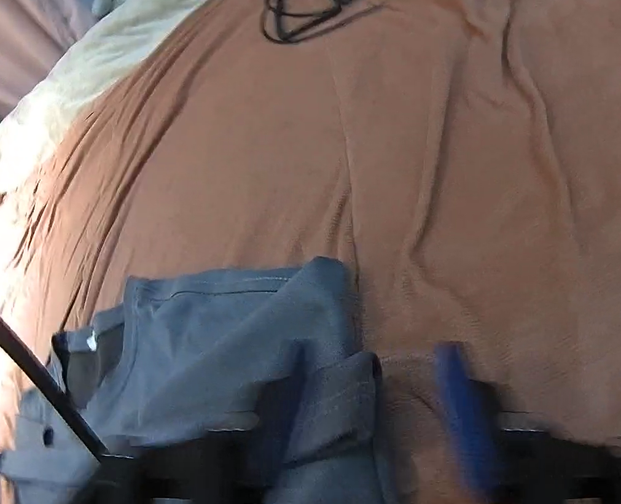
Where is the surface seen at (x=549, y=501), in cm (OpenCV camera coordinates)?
(3.9, 4.4, 4.8)

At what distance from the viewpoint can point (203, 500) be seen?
0.187 feet

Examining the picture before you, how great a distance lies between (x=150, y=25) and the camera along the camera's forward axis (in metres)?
0.85

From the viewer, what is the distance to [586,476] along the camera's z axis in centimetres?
5.1

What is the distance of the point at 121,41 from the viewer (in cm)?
86.8

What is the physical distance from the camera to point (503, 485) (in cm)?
5.6

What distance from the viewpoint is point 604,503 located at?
0.154 ft

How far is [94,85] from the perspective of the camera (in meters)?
0.84

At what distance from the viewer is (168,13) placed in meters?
0.85

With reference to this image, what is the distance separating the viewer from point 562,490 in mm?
50
